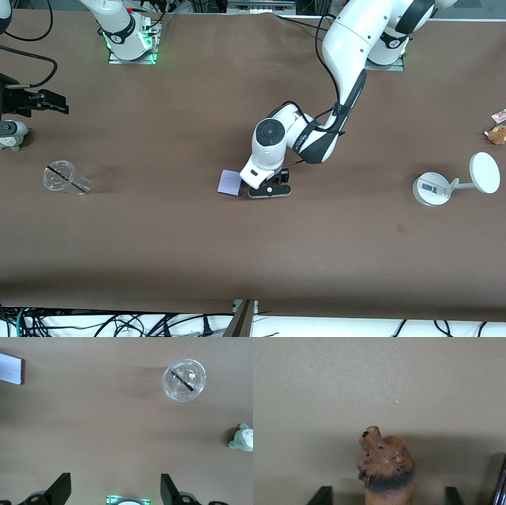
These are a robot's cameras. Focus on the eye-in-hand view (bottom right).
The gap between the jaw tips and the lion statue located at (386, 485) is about 5 centimetres.
